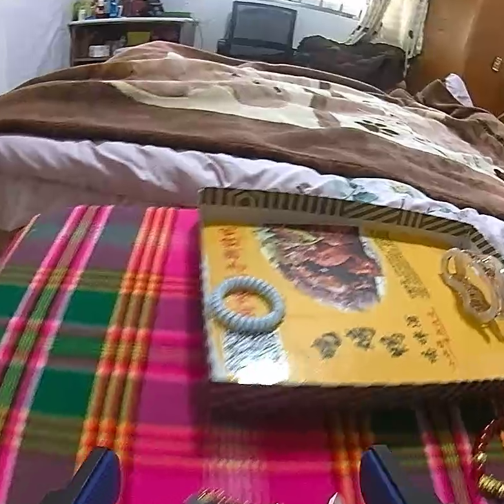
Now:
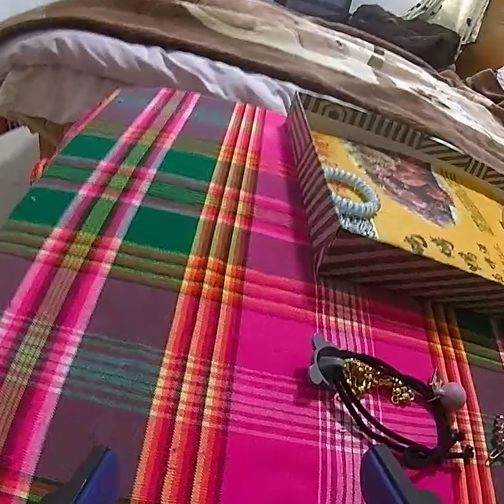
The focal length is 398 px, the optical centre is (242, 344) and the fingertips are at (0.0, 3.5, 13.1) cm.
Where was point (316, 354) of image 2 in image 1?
out of view
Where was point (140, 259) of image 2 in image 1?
[43, 429]
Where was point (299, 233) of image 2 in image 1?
[194, 368]
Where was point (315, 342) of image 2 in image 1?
[192, 502]
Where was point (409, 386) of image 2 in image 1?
out of view
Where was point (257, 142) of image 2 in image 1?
[163, 258]
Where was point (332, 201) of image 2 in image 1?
[211, 342]
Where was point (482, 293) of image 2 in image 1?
[396, 395]
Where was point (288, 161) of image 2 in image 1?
[192, 274]
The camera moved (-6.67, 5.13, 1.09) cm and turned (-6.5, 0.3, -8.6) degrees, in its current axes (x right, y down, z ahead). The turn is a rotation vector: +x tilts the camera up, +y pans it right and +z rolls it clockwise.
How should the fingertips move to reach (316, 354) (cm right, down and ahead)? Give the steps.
Same point in image 1: out of view, so can't triangulate
Depth: about 17.0 cm
Right of the camera = (x - centre x) * depth / focal length = (316 - 242) * 17.0 / 398 = 3.2 cm
Down from the camera = (y - centre y) * depth / focal length = (354 - 344) * 17.0 / 398 = 0.4 cm
Offset = (right, down, depth) - fingertips = (3.2, 0.4, 17.0) - (0.0, 3.5, 13.1) = (3.2, -3.1, 3.9) cm
Between the fingers? no
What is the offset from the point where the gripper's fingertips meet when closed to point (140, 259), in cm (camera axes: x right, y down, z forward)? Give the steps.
Same point in image 1: (43, 429)
Lens distortion: too large to triangulate
Depth: about 19.3 cm
Right of the camera: about -5.2 cm
Down from the camera: about -4.3 cm
Offset = (right, down, depth) - fingertips = (-5.2, -4.3, 19.3) - (0.0, 3.5, 13.1) = (-5.2, -7.8, 6.2) cm
Between the fingers? no
